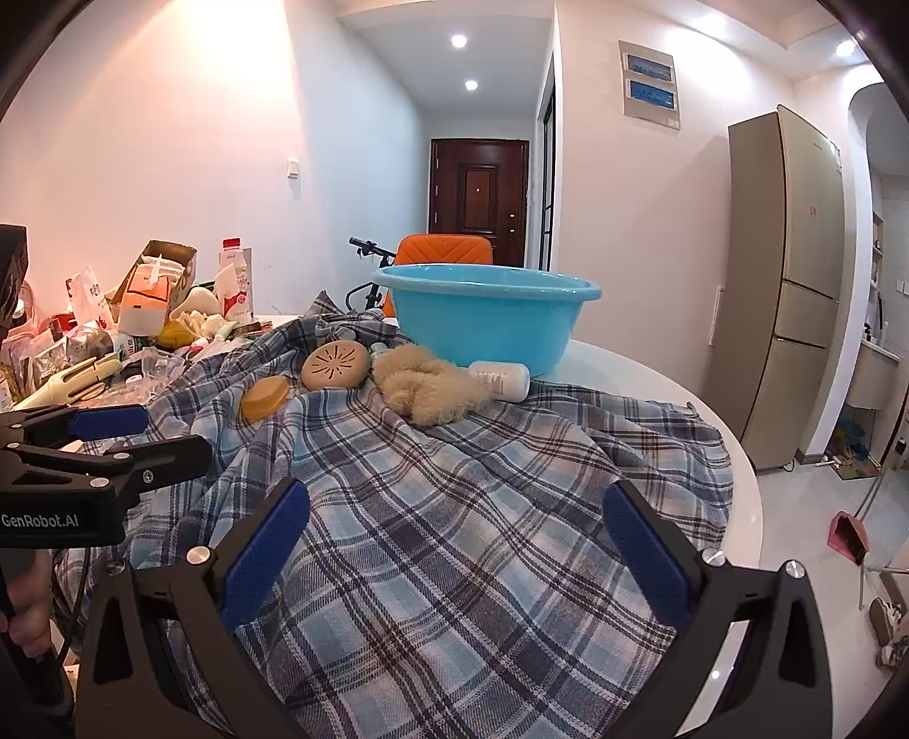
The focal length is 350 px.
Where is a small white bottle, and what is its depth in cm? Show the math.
Pixel: (500, 380)
Opposite edges: (479, 380), (529, 384)
Span in pixels = sqrt((529 - 479)^2 + (384 - 380)^2) = 50 px
Physical span: about 5.0 cm
Depth = focal length * physical span / span in pixels = 350 * 5.0 / 50 = 35.0 cm
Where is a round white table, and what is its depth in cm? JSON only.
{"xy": [654, 387], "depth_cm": 42.1}
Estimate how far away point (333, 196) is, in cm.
175.7
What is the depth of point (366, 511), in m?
0.210
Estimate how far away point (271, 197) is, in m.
1.243
